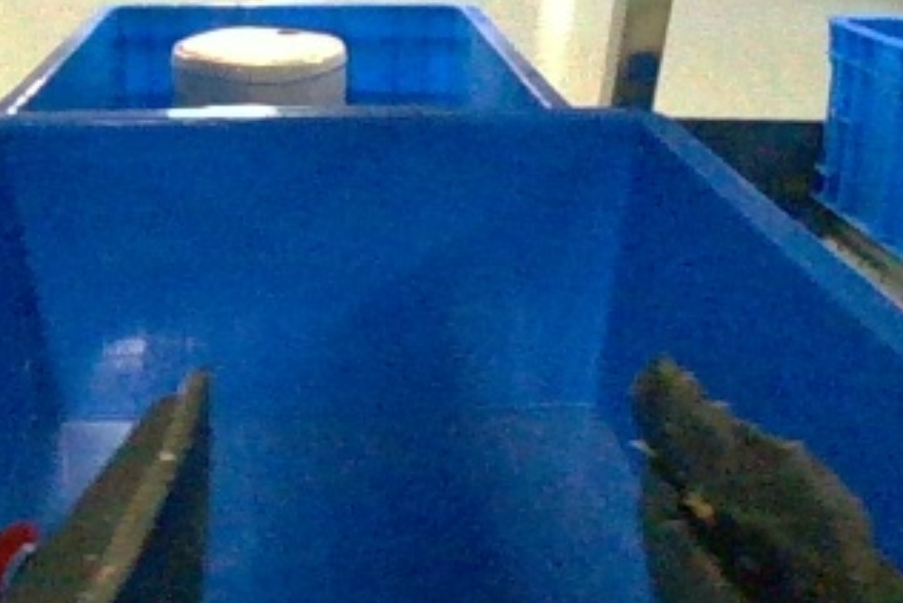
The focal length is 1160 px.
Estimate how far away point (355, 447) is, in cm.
60.9
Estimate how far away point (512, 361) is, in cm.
63.6
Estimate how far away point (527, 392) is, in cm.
64.0
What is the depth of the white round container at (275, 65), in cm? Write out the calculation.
Physical span ~ 13.8 cm
Endpoints: (172, 65), (344, 65)
Apparent span = 344 - 172 = 172 px
Distance = focal length * physical span / apparent span = 1160 * 13.8 / 172 = 93.1 cm
